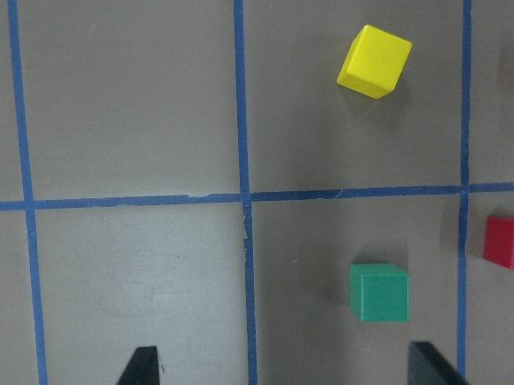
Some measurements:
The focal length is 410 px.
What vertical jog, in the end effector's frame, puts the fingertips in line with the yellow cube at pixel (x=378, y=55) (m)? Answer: 0.177 meters up
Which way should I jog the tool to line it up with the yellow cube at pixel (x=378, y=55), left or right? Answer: right
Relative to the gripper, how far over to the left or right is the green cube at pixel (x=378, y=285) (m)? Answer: 0.119 meters to the right
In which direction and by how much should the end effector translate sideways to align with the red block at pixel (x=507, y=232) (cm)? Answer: 25.5 centimeters to the right
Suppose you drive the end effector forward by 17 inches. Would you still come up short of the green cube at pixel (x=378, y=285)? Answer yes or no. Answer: no
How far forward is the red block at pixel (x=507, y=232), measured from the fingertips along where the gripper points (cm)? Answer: 26.1 centimeters
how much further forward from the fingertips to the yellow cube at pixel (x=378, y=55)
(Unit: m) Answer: 0.246 meters
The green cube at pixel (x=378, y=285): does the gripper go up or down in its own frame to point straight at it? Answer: down
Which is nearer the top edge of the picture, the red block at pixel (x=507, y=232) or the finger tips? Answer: the red block at pixel (x=507, y=232)
